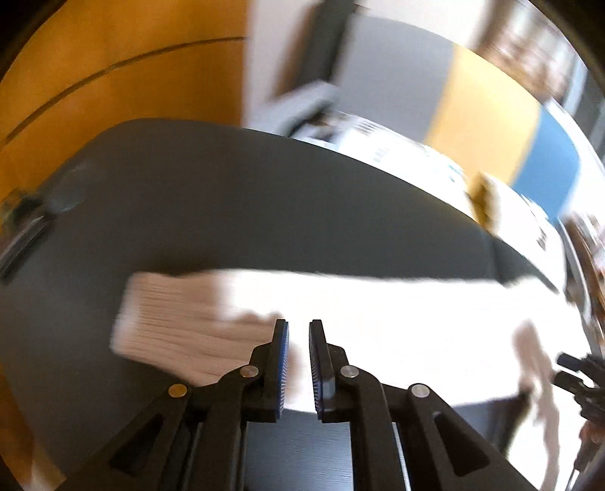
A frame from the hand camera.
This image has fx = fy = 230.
Give me the depth of the spot at pixel <419, 94>.
=> 22.7 inches.
distance from camera to the spot at pixel <119, 280>?
=> 7.9 inches.
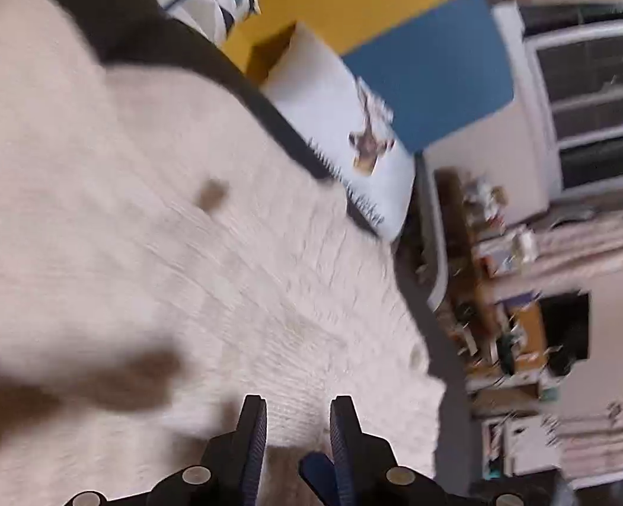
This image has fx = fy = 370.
Give me the depth of the spot at pixel <545, 246>.
=> 59.3 inches.
distance from camera to the spot at pixel <9, 155>?
=> 4.1 inches.
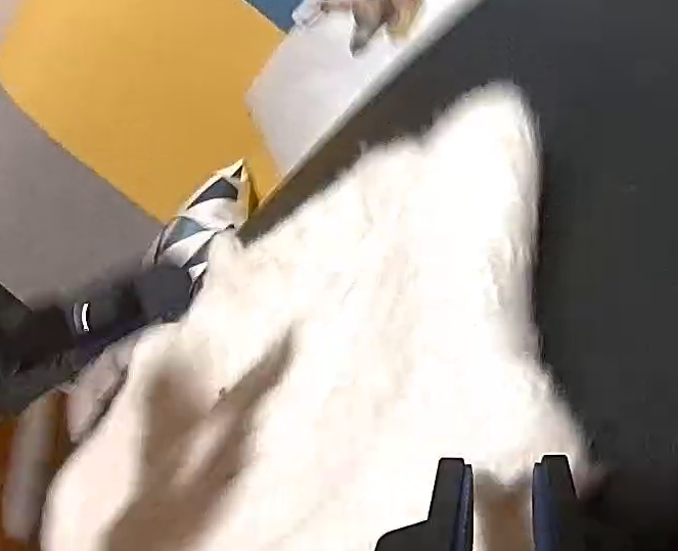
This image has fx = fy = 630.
Give me the depth of the spot at pixel <667, 35>.
=> 8.2 inches.
distance from camera to the spot at pixel <430, 319>?
=> 7.6 inches.
